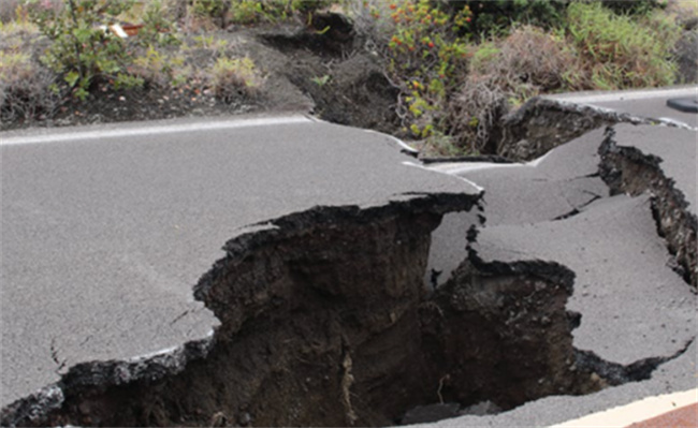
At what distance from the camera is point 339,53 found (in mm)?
10281

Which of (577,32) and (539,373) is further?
(577,32)

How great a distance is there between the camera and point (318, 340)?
199 inches

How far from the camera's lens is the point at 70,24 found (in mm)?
7988

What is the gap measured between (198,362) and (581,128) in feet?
15.9

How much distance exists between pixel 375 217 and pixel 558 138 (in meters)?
3.56

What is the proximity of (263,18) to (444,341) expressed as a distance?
575cm

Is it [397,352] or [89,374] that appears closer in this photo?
[89,374]

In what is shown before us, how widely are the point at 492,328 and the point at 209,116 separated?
3418mm

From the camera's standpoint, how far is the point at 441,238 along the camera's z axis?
598 cm

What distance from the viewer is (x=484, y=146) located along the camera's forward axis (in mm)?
9039

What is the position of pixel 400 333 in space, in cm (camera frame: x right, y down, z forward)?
(33, 78, 548)

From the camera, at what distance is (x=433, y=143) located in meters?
8.93

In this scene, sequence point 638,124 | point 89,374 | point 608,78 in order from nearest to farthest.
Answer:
point 89,374 → point 638,124 → point 608,78

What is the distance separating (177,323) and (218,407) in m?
0.88

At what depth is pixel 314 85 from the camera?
9062 mm

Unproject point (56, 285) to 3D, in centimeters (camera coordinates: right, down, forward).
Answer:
(-129, 32, 367)

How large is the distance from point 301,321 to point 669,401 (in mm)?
2262

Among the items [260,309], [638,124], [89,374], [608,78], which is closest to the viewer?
[89,374]

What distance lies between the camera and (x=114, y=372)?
10.2 ft

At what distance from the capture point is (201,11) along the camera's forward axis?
396 inches

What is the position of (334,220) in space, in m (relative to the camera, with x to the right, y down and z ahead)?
(-0.08, 0.04, 4.69)

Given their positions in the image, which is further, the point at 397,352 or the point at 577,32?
the point at 577,32
